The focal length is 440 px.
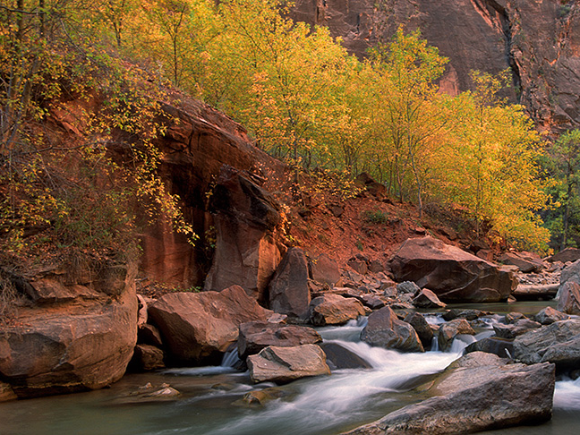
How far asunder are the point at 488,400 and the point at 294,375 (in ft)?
11.6

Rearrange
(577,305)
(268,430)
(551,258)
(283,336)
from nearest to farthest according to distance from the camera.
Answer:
1. (268,430)
2. (283,336)
3. (577,305)
4. (551,258)

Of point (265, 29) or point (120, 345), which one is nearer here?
point (120, 345)

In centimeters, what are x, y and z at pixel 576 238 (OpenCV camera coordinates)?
(2977, 218, 4478)

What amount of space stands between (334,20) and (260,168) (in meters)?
46.7

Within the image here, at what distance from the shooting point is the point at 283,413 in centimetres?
633

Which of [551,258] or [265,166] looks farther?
[551,258]

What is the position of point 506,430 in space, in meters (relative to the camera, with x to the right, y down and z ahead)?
(2.48, 2.44, 4.97)

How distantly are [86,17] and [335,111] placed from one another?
1298 cm

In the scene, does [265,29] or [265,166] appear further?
[265,29]

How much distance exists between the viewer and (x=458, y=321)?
34.2 feet

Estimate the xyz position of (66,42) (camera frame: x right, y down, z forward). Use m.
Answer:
(-4.17, -3.27, 8.33)

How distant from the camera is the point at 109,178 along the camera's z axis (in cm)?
1161

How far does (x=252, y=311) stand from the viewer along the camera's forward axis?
10.8 meters

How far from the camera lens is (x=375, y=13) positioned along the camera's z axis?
57.5 m

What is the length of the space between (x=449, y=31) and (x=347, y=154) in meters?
40.6

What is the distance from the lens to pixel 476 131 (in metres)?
26.3

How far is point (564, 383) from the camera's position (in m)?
6.71

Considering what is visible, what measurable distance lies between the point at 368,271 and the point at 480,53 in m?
49.0

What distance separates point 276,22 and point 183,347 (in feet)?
55.7

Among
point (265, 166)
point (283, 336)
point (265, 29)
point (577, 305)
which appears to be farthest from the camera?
point (265, 29)

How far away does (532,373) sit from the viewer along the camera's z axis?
17.2ft

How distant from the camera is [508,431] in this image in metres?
4.94
